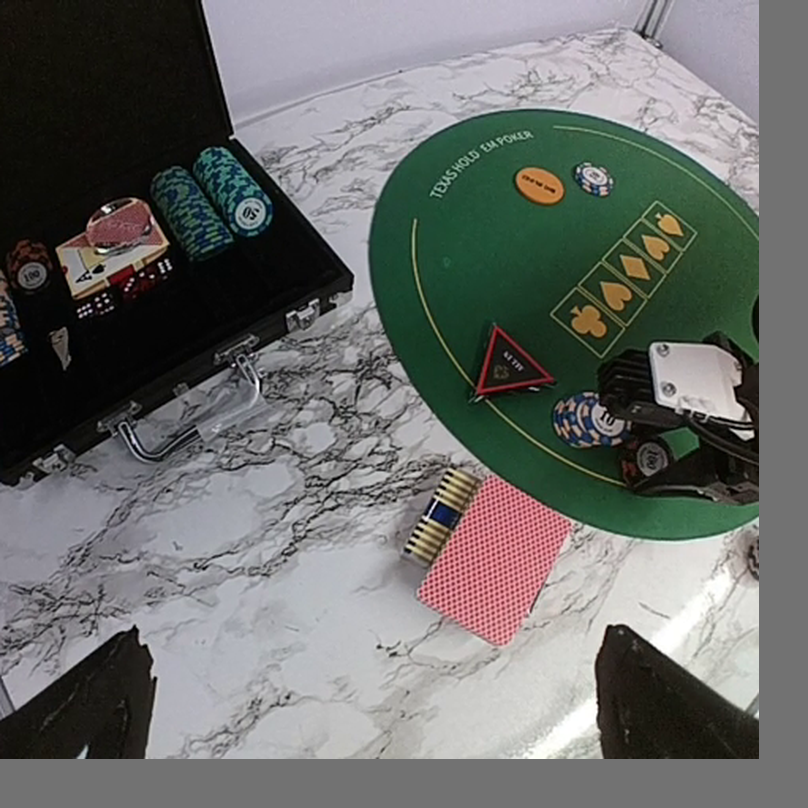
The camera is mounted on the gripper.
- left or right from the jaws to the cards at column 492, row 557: right
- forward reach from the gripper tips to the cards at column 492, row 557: 167 mm
